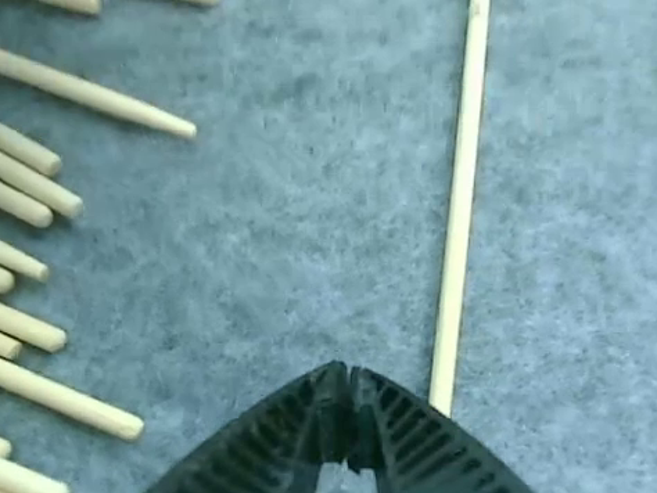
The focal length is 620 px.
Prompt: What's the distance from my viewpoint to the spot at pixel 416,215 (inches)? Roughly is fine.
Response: Close to 7 inches.

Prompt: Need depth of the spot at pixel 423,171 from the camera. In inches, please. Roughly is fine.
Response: 7 inches.

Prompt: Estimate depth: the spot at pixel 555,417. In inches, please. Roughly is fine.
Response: Estimated at 6 inches.

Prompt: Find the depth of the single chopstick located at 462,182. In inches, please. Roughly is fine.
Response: It's roughly 7 inches from the lens.

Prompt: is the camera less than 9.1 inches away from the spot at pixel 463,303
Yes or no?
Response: Yes.

